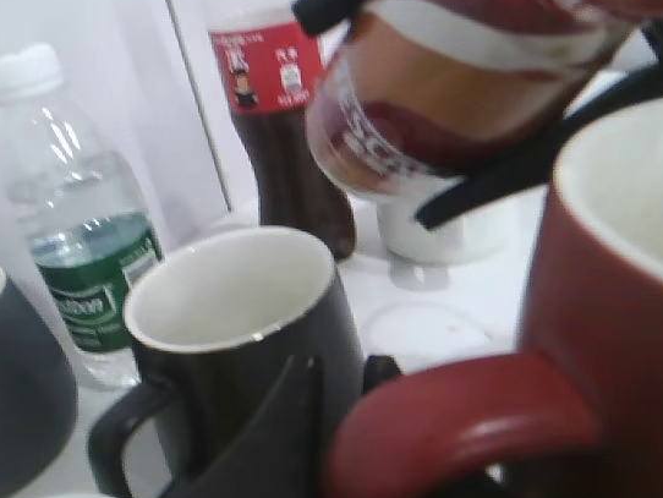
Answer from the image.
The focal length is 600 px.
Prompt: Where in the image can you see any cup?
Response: (634, 282)

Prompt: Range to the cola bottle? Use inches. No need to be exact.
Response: approx. 11 inches

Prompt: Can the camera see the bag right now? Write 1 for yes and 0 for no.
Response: 0

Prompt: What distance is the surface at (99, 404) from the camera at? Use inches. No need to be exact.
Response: approx. 11 inches

